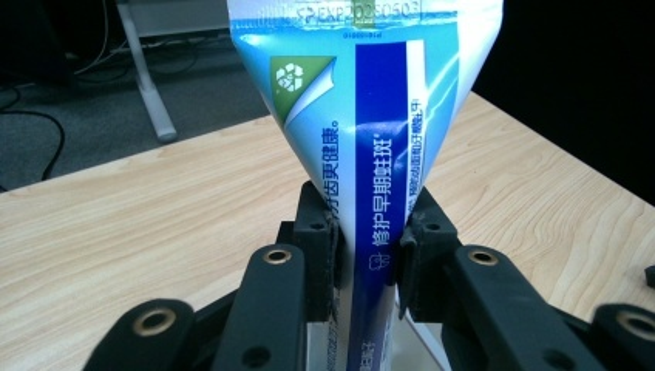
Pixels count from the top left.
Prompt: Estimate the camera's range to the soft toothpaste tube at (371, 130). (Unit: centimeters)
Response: 7.8 centimeters

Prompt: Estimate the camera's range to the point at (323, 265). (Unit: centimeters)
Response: 7.9 centimeters

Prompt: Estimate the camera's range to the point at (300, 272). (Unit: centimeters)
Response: 6.8 centimeters

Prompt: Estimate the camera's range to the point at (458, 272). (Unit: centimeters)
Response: 6.9 centimeters

